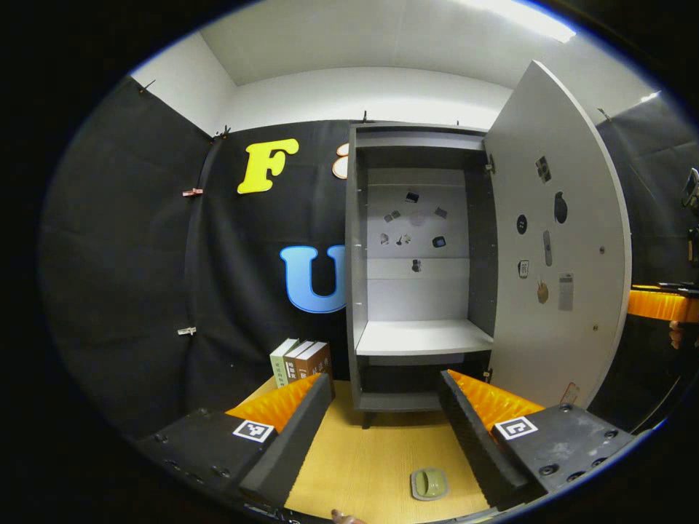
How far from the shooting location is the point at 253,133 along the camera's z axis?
999 millimetres

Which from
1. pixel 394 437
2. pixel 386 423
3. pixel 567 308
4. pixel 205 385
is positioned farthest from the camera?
pixel 205 385

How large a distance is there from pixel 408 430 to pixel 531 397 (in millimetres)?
407

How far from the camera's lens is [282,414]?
91 millimetres

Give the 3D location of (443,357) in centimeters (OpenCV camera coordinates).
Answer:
(32.4, 38.8, 71.2)

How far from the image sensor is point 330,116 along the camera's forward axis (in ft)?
3.350

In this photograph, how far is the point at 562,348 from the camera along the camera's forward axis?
213mm

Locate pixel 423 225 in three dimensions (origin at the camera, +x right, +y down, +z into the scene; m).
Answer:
(0.259, -0.149, 0.784)

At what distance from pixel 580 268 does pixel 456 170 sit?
2.310 ft

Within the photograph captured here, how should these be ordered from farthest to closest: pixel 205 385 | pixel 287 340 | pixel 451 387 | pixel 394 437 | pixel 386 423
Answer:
pixel 205 385
pixel 287 340
pixel 386 423
pixel 394 437
pixel 451 387

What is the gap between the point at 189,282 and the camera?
0.939 metres

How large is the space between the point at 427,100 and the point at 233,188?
1.212 metres

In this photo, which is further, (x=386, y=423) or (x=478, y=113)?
(x=478, y=113)

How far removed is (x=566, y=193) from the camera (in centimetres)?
21.4

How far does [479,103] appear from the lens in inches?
38.53

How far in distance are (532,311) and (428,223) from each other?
53.3 cm

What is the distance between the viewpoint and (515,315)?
382 mm

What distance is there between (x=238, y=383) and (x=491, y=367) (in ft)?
3.617

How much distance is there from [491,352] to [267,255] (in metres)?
0.906

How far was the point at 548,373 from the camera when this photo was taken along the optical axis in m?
0.230

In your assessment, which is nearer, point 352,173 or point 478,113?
point 352,173

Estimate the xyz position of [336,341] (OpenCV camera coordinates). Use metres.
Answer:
(-0.064, 0.379, 0.929)

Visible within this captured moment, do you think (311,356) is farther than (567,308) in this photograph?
Yes
